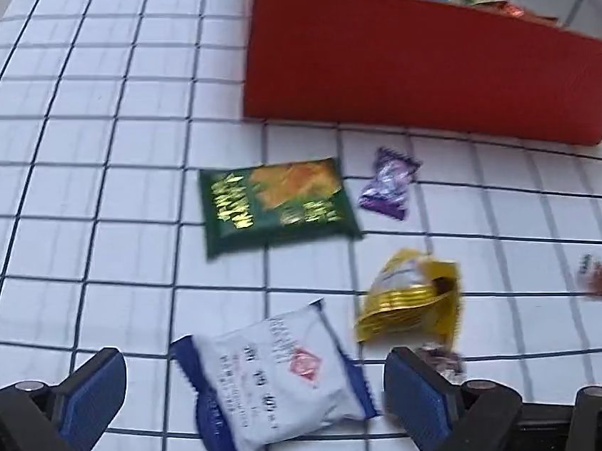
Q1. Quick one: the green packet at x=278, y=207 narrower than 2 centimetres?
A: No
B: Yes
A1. A: No

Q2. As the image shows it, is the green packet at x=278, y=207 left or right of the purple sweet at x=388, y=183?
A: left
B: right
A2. A: left

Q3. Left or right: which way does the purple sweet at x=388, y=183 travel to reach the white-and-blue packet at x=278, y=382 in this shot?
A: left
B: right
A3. A: left

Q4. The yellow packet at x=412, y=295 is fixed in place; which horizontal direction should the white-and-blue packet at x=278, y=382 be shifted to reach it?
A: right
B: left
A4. A: right

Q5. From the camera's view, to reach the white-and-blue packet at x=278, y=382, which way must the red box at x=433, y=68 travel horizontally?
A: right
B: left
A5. B: left

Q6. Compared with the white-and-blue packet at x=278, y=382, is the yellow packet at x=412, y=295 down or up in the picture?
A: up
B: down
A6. A: up

